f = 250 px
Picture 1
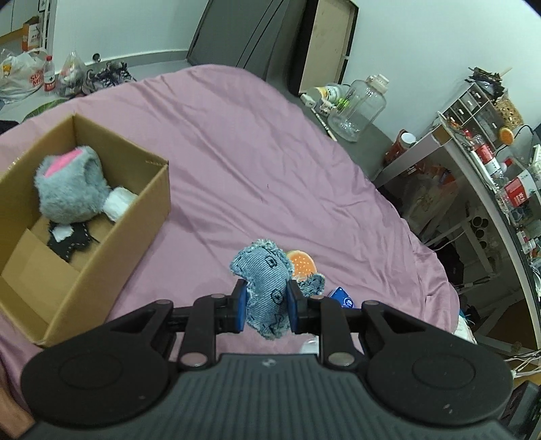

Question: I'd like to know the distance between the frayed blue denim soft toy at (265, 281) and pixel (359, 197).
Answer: In the real scene, the frayed blue denim soft toy at (265, 281) and pixel (359, 197) are separated by 39.4 centimetres, point to point.

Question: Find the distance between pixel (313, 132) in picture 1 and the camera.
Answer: Relative to the camera, pixel (313, 132) in picture 1 sits at a depth of 53.3 centimetres.

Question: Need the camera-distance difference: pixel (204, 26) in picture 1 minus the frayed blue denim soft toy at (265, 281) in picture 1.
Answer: The distance from the camera to pixel (204, 26) in picture 1 exceeds that to the frayed blue denim soft toy at (265, 281) in picture 1 by 101.5 centimetres.

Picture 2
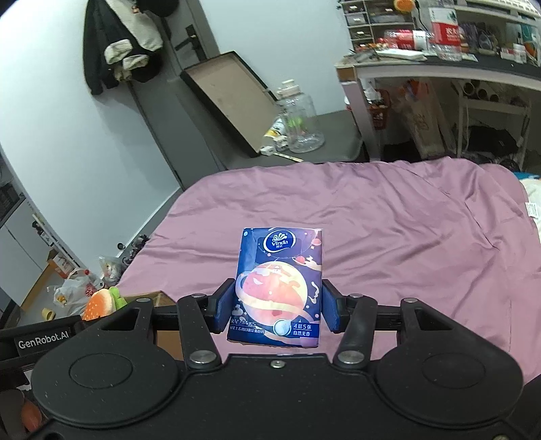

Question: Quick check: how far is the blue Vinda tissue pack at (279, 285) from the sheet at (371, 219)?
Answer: The direct distance between the blue Vinda tissue pack at (279, 285) and the sheet at (371, 219) works out to 33.3 centimetres.

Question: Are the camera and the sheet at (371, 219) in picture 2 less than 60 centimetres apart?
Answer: Yes

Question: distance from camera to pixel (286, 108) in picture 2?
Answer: The image puts pixel (286, 108) in picture 2 at a depth of 69.6 centimetres.

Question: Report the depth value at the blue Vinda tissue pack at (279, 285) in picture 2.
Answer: Along the camera's viewing axis, the blue Vinda tissue pack at (279, 285) in picture 2 is 12.1 centimetres out.

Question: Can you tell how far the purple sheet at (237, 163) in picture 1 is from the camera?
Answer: The camera depth at the purple sheet at (237, 163) in picture 1 is 39.1 centimetres.

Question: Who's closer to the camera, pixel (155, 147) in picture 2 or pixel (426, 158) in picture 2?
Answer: Between pixel (155, 147) in picture 2 and pixel (426, 158) in picture 2, the one more in the foreground is pixel (426, 158) in picture 2.

